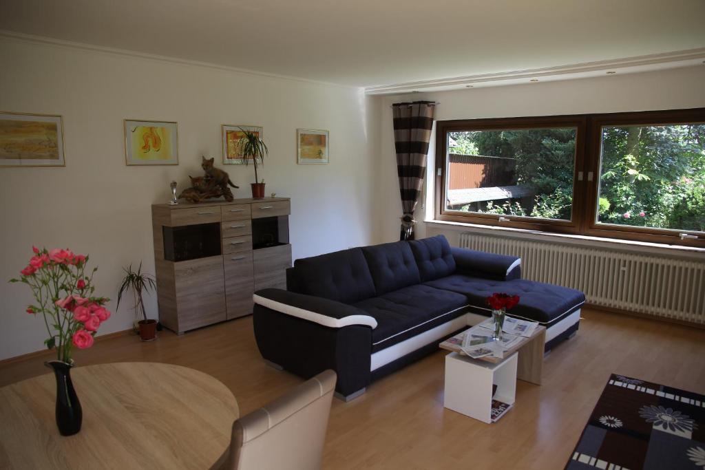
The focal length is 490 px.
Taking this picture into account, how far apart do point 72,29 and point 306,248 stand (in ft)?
11.0

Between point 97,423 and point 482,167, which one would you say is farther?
point 482,167

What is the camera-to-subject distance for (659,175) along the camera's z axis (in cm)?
504

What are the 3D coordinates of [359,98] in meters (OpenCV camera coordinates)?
(0.09, -1.82, 6.56)

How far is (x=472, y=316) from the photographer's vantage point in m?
4.35

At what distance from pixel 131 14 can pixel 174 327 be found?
2.66 meters

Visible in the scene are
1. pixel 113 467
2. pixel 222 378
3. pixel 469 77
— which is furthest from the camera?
pixel 469 77

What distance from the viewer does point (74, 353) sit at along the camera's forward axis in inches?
163

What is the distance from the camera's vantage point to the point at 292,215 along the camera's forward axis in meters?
5.91

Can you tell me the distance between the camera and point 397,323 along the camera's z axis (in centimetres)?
362

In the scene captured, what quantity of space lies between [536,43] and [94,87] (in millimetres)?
3674

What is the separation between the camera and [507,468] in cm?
264

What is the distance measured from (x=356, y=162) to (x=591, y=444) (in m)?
4.59

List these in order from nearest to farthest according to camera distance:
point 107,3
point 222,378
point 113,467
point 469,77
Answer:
1. point 113,467
2. point 107,3
3. point 222,378
4. point 469,77

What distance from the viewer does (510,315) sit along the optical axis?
4.05 metres

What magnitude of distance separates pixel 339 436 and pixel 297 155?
3693mm

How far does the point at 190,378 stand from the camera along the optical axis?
6.41 feet

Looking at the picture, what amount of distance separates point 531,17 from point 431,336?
95.3 inches

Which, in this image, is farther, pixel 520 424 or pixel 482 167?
pixel 482 167

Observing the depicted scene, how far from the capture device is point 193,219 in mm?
4531

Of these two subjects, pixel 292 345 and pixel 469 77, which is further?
pixel 469 77

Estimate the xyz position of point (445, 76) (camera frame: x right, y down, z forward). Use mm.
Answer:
(1031, -1758, 5469)

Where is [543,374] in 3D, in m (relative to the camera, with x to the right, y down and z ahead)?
(1.45, 1.06, 3.76)
